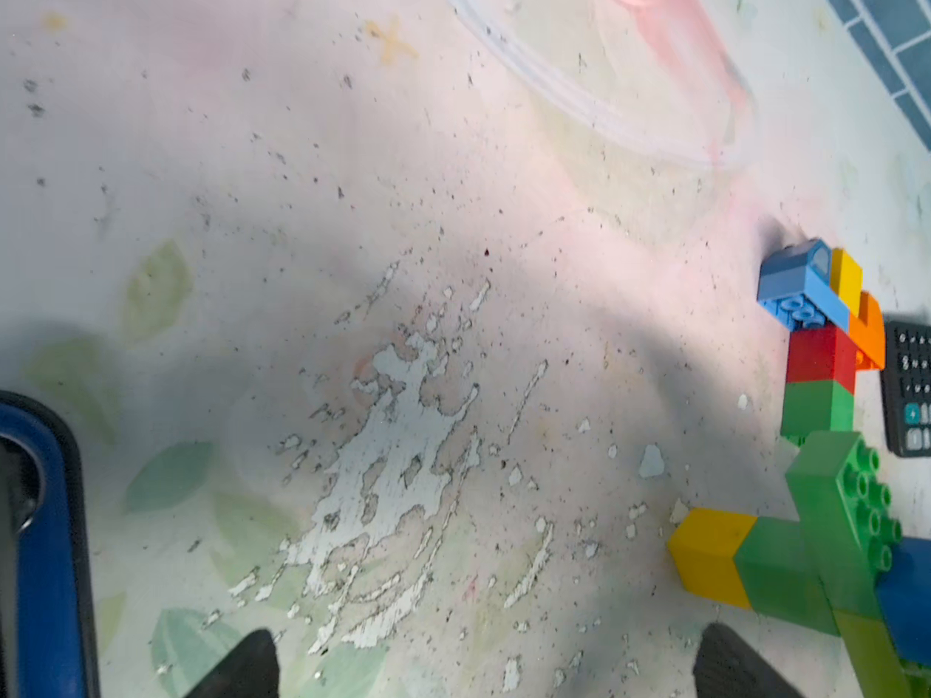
Operator: Which side of the gripper, from the camera's view, would a correct description put the green brick seen at (816, 402) on, left or right? Return JSON.
Robot: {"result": "right"}
Operator: Someone sees this photo reflected in a mirror. Which half, right or left, should they look at to find the yellow brick seen at (703, 546)? Return JSON.
Robot: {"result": "left"}
Operator: If the yellow brick seen at (703, 546) were nudged away from the picture's centre line, which way would it travel, right or left? Return JSON.
Robot: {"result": "right"}
Operator: Scanning the photo bottom row first and moving up, which gets encountered earlier, the yellow brick seen at (703, 546) or the green brick seen at (816, 402)? Return JSON.
Robot: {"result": "the yellow brick"}
Operator: Reading the picture downward from its upper edge, which comes last, the yellow brick seen at (703, 546) or the green brick seen at (816, 402)? Return JSON.
Robot: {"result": "the yellow brick"}
